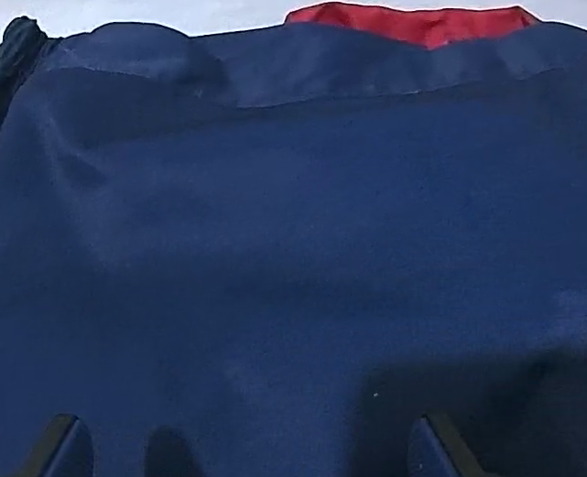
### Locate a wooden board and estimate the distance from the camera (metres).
I don't see the wooden board anywhere in the frame.

